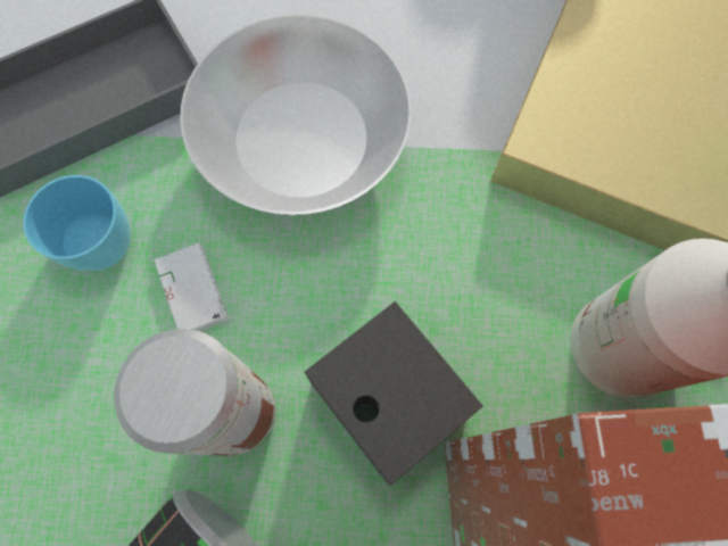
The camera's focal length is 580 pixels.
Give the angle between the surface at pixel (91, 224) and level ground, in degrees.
roughly 0°
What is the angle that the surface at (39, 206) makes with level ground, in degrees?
roughly 88°
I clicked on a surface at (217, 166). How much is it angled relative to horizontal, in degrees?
roughly 51°
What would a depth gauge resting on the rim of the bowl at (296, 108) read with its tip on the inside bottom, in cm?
roughly 4 cm
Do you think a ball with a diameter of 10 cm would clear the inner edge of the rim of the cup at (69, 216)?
no
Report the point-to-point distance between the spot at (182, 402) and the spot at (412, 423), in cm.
roughly 13 cm
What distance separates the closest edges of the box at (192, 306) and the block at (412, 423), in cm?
roughly 7 cm
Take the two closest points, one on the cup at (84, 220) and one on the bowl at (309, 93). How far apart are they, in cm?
roughly 5 cm
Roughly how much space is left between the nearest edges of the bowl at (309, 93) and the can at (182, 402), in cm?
roughly 10 cm
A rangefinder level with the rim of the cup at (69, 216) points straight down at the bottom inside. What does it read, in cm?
roughly 4 cm
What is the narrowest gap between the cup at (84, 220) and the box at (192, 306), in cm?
roughly 2 cm
